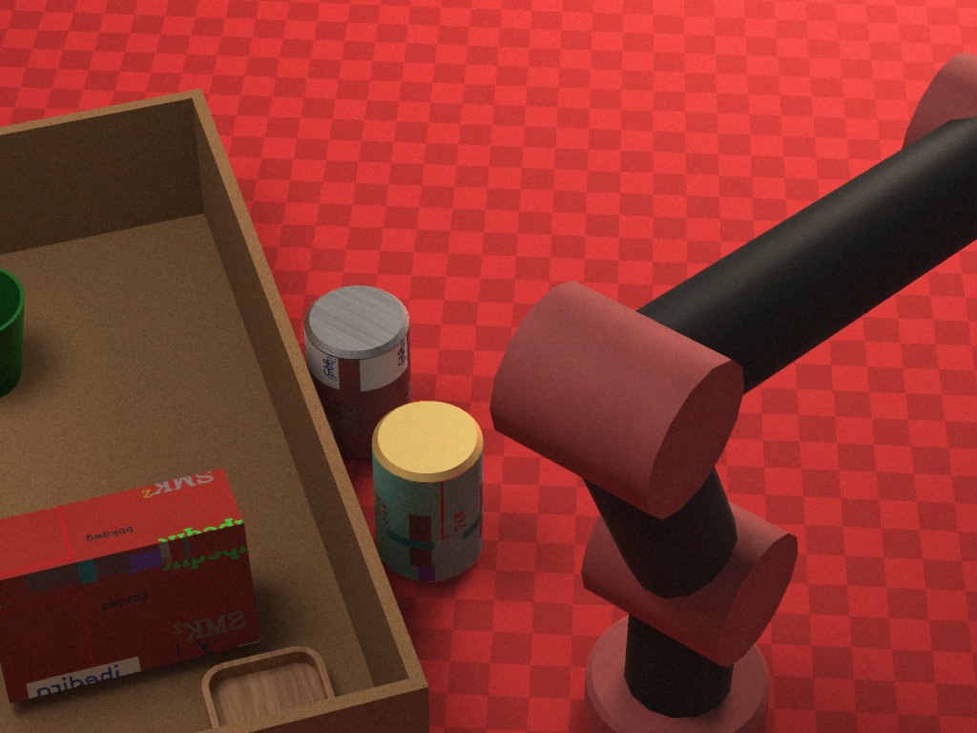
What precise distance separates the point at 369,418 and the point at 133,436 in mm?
180

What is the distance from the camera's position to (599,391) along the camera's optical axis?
1186mm

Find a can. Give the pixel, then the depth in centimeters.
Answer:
[358, 362], 162.4 centimeters

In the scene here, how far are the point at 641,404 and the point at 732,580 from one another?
0.796ft

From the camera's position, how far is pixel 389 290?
5.990 feet

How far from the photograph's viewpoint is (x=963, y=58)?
4.727 ft

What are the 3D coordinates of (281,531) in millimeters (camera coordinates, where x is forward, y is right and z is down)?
(1647, -144, 115)

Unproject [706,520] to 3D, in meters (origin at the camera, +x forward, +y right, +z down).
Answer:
(1.325, 0.123, 0.087)

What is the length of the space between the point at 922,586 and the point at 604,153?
50.4 cm

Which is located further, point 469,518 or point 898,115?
point 898,115

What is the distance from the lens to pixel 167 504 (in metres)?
1.527

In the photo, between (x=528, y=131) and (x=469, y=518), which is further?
(x=528, y=131)

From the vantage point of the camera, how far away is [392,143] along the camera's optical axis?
1951mm

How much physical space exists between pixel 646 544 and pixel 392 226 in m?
0.616

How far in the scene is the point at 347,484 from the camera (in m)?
1.521

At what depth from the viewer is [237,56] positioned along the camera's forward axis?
6.669 ft

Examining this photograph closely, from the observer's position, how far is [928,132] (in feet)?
4.675

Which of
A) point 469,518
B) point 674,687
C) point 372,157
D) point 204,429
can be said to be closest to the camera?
point 674,687
